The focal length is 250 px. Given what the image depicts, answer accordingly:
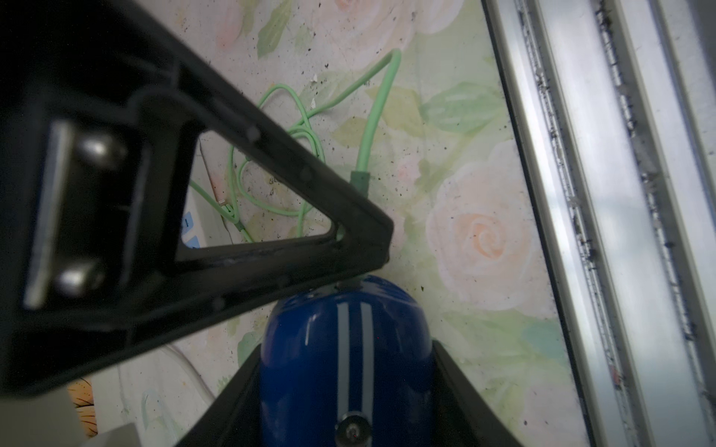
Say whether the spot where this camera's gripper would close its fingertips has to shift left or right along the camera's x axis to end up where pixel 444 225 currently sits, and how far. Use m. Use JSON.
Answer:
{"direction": "right", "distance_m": 0.061}

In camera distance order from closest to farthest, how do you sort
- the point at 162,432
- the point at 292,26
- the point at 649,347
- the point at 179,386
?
the point at 649,347 < the point at 292,26 < the point at 179,386 < the point at 162,432

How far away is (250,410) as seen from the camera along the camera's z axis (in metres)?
0.07

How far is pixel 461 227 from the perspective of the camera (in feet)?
0.52

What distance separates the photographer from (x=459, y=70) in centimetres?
15.5

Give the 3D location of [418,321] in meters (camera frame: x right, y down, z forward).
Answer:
(0.021, 0.030, 0.076)

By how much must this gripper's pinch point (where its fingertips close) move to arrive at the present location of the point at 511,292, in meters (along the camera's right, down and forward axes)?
(0.095, -0.009, 0.052)

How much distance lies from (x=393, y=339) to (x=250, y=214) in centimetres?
20.8

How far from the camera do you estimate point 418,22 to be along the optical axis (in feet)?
0.54

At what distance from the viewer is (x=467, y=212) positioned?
156 mm

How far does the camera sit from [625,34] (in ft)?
0.39

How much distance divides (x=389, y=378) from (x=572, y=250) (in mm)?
129

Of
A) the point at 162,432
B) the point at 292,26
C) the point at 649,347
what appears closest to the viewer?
the point at 649,347

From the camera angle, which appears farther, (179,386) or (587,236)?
(179,386)

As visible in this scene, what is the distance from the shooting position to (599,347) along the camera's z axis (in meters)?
0.13

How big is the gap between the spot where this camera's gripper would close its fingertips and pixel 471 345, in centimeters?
10.2

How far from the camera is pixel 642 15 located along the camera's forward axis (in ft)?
0.38

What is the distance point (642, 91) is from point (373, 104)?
5.42 inches

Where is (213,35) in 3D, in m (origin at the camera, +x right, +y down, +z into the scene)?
(-0.142, -0.176, 0.261)

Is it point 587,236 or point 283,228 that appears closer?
point 587,236

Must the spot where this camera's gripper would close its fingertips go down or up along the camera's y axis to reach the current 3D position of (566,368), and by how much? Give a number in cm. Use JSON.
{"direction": "down", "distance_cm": 2.8}

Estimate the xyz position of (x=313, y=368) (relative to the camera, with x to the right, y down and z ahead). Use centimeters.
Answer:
(-1.0, 3.8, 6.7)

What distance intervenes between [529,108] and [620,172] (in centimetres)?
5.2

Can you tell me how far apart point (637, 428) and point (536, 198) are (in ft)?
0.38

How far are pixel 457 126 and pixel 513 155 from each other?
3.6 cm

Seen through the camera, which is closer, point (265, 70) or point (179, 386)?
point (265, 70)

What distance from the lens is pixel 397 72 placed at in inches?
6.77
